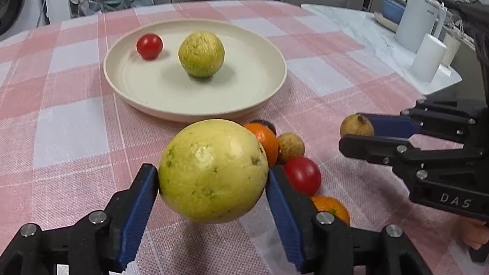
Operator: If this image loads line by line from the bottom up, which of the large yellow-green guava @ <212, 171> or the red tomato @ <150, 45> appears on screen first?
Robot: the large yellow-green guava
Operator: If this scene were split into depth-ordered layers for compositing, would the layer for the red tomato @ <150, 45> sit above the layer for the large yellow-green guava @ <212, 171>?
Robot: no
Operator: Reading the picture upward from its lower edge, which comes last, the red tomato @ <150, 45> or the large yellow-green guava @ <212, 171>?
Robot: the red tomato
